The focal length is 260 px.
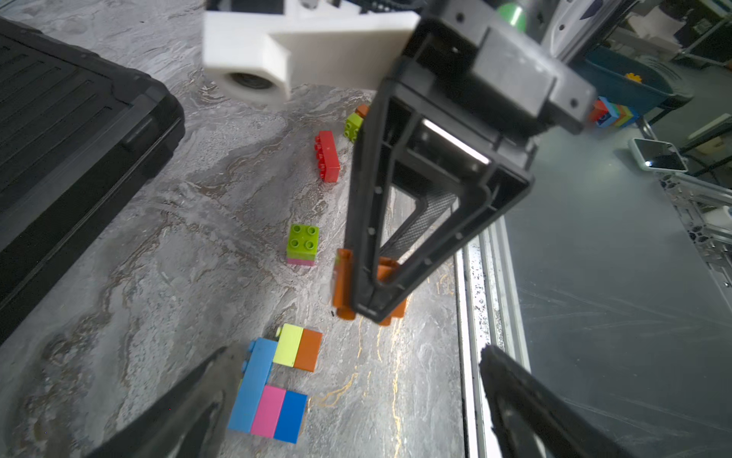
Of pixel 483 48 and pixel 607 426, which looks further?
pixel 607 426

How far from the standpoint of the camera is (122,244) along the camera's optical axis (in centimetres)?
26.7

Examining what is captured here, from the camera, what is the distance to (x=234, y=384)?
0.093 m

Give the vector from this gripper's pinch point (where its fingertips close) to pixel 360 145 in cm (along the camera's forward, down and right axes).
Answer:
(1.7, -8.0, 0.0)

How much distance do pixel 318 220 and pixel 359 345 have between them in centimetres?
14.7

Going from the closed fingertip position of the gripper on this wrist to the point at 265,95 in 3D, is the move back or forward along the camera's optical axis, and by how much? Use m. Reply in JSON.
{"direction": "forward", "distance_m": 0.027}

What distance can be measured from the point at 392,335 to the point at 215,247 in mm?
219

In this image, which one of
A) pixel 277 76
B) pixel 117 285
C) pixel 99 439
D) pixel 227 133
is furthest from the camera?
pixel 227 133

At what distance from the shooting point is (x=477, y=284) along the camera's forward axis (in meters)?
0.341

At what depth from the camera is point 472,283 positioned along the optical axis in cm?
34.1

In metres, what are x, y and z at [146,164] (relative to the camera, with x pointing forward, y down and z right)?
(0.281, -0.054, -0.235)

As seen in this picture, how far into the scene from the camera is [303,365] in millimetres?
230

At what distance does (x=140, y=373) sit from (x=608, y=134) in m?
0.897

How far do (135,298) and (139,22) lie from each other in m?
0.422

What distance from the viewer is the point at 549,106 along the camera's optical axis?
94 millimetres

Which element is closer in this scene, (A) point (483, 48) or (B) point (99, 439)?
(A) point (483, 48)

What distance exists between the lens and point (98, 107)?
0.245 metres

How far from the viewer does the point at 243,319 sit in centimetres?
26.3

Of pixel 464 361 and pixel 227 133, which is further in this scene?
pixel 227 133

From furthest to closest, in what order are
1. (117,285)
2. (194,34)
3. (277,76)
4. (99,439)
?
(194,34), (117,285), (99,439), (277,76)

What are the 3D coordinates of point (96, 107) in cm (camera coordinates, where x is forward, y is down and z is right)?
(24.5, -9.8, -25.3)

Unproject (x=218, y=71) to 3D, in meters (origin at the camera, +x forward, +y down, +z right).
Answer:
(0.106, -0.056, -0.059)

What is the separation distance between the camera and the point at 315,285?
294 mm

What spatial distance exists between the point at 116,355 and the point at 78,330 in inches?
1.61

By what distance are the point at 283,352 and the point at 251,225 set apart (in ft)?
0.470

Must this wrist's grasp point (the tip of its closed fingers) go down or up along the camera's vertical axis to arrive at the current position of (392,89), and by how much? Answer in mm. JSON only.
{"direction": "up", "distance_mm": 92}

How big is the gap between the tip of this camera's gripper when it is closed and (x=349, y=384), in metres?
0.197
